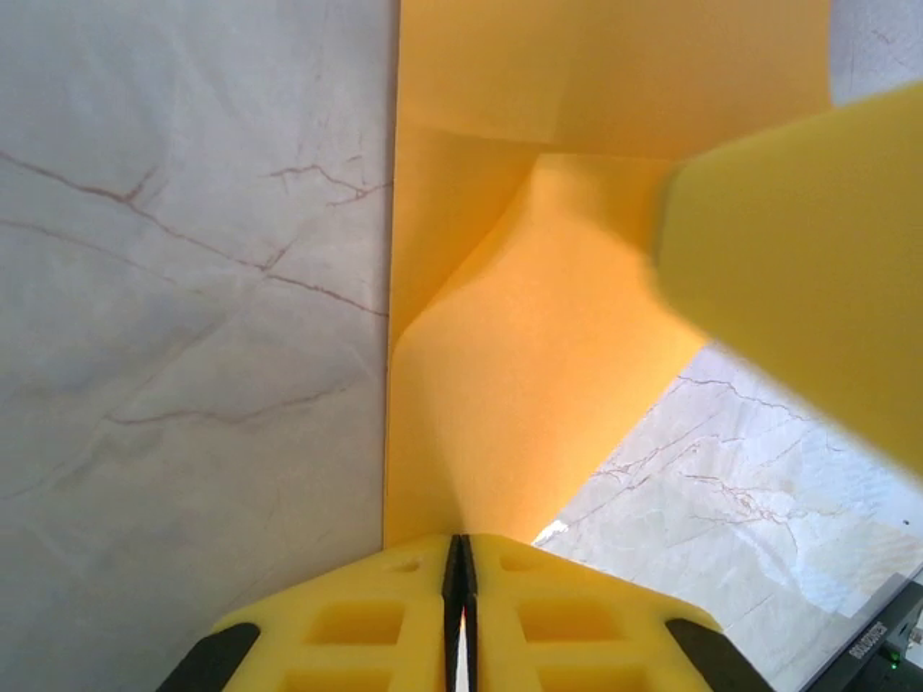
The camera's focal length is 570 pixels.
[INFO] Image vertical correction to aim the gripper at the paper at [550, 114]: up
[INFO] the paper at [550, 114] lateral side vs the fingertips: right
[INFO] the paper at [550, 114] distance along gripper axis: 1.6 centimetres
